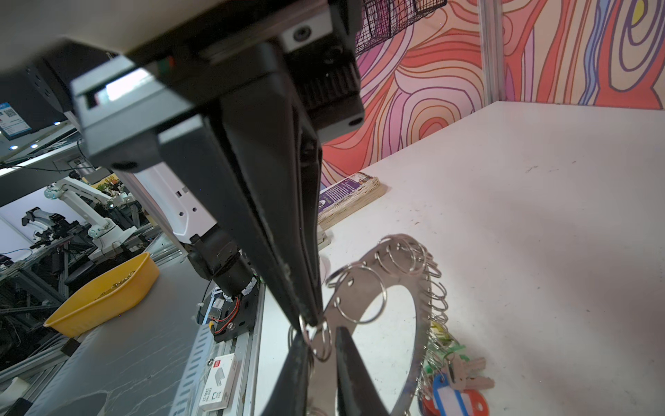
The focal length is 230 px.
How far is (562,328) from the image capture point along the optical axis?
0.213 metres

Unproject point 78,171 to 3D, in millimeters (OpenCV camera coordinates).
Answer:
(-742, -104, 709)

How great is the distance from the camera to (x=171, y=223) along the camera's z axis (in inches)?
13.74

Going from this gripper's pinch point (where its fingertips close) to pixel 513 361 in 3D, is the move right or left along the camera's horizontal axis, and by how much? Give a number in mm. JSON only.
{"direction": "right", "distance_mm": 172}

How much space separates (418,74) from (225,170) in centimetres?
70.8

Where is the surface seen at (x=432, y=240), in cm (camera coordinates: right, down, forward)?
(17.2, 4.7, 35.9)

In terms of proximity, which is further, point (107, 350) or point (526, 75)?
point (526, 75)

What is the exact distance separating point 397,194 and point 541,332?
31.5 cm

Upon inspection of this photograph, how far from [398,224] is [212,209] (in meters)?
0.380

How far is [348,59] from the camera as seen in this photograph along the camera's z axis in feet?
0.356

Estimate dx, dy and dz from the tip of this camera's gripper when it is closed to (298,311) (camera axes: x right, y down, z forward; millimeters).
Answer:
(-10, -11, 0)

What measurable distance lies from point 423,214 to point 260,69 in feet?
1.308

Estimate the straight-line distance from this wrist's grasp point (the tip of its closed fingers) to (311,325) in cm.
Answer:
0.7

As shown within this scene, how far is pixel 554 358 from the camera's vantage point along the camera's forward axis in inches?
7.85

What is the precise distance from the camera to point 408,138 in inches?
27.58

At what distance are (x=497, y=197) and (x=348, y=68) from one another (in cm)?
38.0

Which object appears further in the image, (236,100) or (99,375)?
(99,375)

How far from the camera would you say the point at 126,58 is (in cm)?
7.3

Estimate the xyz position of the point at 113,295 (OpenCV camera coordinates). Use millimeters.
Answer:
(-480, 189, 536)

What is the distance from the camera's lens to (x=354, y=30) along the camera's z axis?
94 mm

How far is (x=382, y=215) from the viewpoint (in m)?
0.460

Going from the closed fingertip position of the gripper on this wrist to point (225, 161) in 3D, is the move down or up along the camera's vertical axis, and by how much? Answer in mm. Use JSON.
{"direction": "up", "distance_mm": 65}

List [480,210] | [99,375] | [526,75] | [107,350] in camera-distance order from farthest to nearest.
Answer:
[526,75], [107,350], [99,375], [480,210]

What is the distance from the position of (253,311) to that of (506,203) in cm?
43.1

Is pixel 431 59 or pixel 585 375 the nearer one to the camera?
pixel 585 375

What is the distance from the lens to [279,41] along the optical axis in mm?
79

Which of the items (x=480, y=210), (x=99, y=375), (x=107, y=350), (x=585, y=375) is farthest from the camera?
(x=107, y=350)
